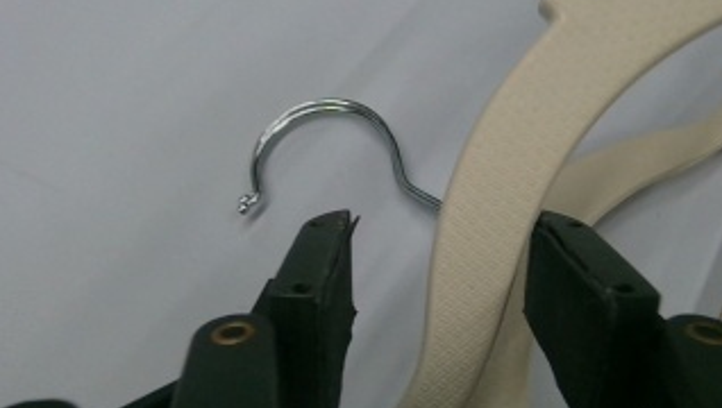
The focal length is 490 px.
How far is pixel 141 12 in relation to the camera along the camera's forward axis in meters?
0.206

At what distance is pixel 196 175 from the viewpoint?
0.168 metres

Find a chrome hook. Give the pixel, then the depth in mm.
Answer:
(325, 105), 175 mm

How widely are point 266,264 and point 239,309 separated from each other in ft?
0.051

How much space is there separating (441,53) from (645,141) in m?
0.077

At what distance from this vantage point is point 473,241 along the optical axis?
3.53 inches

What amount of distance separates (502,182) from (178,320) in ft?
0.337

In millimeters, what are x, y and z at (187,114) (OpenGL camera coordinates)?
(-61, 32, -180)

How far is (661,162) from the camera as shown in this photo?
14.9 centimetres

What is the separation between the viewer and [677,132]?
0.154 m

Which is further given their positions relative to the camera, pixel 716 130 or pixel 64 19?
pixel 64 19

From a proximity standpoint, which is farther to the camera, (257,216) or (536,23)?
(536,23)

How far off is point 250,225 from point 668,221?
0.421 ft

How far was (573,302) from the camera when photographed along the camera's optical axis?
0.075 m

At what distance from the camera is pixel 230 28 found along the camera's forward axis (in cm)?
19.7

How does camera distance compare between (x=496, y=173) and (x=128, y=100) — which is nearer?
(x=496, y=173)

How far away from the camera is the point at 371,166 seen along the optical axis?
0.532ft

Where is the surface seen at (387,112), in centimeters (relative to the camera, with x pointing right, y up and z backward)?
(0.9, 3.2, -17.2)
